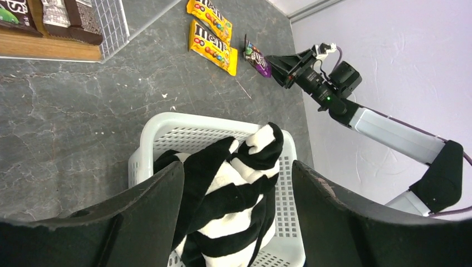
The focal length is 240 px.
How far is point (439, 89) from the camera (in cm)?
67.7
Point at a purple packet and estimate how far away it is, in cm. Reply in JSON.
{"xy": [252, 55], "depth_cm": 58.3}
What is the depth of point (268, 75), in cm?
65.7
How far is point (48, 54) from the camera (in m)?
0.262
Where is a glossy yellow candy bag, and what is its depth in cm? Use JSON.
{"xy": [212, 48], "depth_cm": 46.6}
